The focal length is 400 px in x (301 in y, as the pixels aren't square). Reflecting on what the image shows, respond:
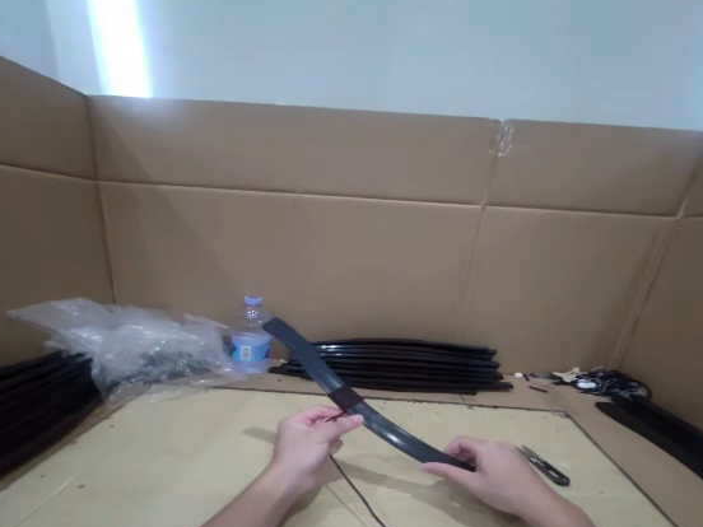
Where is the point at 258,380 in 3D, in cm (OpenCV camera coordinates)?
(-17.2, 28.6, 70.7)

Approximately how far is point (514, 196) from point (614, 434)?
0.559m

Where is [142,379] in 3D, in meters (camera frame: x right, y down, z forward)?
(-0.358, 0.263, 0.660)

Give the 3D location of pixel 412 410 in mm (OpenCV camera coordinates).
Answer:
(103, 328, 624)

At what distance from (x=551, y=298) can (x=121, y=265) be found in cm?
87.5

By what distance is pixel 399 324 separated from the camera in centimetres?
82.6

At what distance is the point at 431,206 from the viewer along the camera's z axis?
0.786 m

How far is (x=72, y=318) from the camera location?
67.9cm

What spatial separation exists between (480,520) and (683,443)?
1.310ft

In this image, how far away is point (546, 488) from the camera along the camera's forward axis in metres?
0.323

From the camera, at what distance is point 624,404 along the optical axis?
2.181 feet

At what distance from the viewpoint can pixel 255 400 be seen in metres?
0.639

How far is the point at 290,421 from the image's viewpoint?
41.8 cm

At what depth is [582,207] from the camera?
0.769 meters

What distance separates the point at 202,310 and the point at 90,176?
1.210 feet

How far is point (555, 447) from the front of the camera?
513mm

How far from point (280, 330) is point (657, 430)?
2.065 ft
